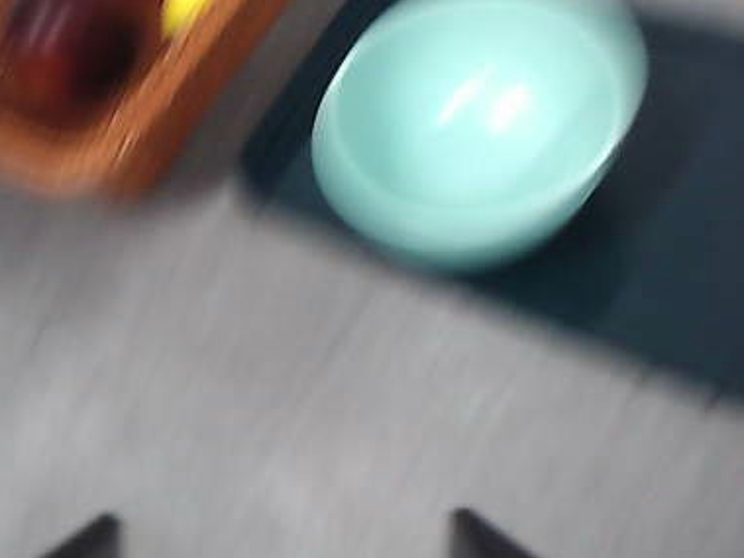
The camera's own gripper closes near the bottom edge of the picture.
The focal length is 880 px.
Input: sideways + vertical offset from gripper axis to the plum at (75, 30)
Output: left by 4.1 inches and up by 2.0 inches
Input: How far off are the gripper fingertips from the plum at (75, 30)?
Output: ~15.2 inches
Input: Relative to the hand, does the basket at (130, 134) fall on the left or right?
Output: left
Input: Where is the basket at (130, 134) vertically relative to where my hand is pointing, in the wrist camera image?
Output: up by 0.4 inches
